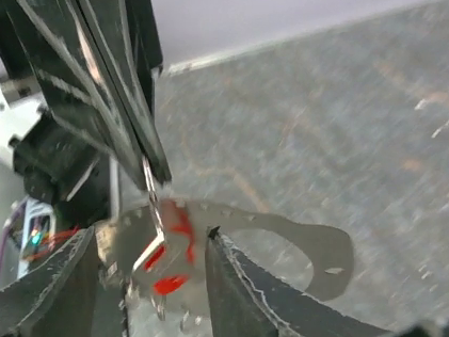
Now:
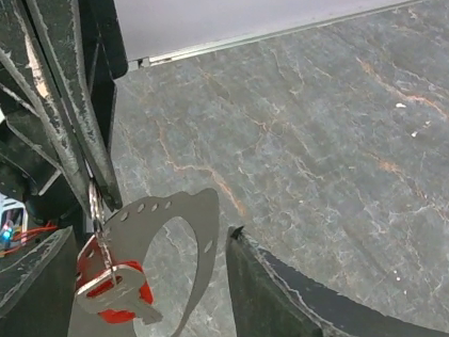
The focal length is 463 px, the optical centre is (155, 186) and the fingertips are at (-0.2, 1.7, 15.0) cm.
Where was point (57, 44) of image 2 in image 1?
[105, 30]
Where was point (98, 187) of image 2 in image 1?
[151, 162]
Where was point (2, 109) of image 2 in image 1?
[48, 101]
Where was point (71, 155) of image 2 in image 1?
[125, 133]
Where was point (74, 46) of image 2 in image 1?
[121, 31]
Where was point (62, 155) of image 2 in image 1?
[115, 134]
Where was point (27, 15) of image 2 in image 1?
[76, 5]
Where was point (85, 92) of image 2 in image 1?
[134, 75]
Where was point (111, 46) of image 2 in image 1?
[148, 41]
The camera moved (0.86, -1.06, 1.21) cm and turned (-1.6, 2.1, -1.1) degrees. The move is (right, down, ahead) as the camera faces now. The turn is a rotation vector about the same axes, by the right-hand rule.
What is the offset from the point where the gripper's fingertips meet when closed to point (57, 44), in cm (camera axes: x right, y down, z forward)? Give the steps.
In image 1: (105, 30)
Lens distortion: small
With the camera's turn undone = (105, 30) rotated by (1.6, -2.1, 1.1) degrees = (90, 14)
Shift in x = 90 - 57 = 33 px
Pixels from centre = 90 - 155 = -65 px
Depth = (focal length * move right - pixels from centre * move ahead) / shift = (463 * 0.86 - (-65) * 1.21) / 33 = (398.18 - (-78.65)) / 33 = 476.83 / 33 = 14.4 cm
Right of the camera = (x - centre x) * depth / focal length = (57 - 155) * 14.4 / 463 = -3.0 cm
Down from the camera = (y - centre y) * depth / focal length = (44 - 186) * 14.4 / 463 = -4.4 cm
From the fingertips = (right, down, depth) - fingertips = (-3.0, -4.4, 14.4) - (-0.2, 1.7, 15.0) = (-2.8, -6.1, -0.6) cm
Between the fingers? no
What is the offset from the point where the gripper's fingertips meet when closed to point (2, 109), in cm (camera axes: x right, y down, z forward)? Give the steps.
In image 1: (48, 101)
Lens distortion: small
With the camera's turn undone = (48, 101) rotated by (1.6, -2.1, 1.1) degrees = (31, 84)
Shift in x = 31 - 2 = 29 px
Pixels from centre = 31 - 155 = -124 px
Depth = (focal length * move right - pixels from centre * move ahead) / shift = (463 * 0.86 - (-124) * 1.21) / 29 = (398.18 - (-150.04)) / 29 = 548.22 / 29 = 18.9 cm
Right of the camera = (x - centre x) * depth / focal length = (2 - 155) * 18.9 / 463 = -6.2 cm
Down from the camera = (y - centre y) * depth / focal length = (109 - 186) * 18.9 / 463 = -3.1 cm
From the fingertips = (right, down, depth) - fingertips = (-6.2, -3.1, 18.9) - (-0.2, 1.7, 15.0) = (-6.0, -4.8, 3.9) cm
Between the fingers? no
